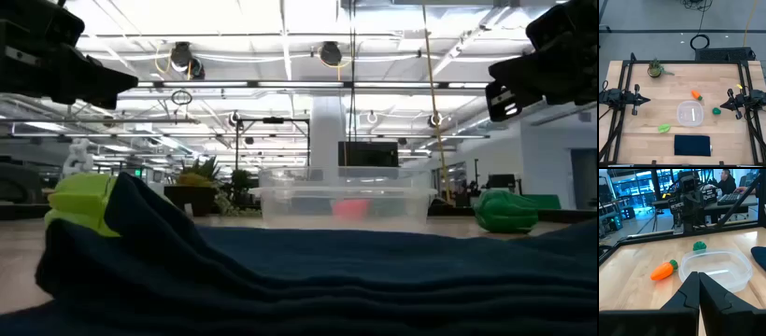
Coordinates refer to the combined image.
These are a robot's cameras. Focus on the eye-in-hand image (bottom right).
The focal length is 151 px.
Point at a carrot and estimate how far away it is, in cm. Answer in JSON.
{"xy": [663, 270], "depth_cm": 43.2}
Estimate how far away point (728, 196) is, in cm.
118.1
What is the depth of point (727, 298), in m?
0.067
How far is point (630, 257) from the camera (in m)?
0.625
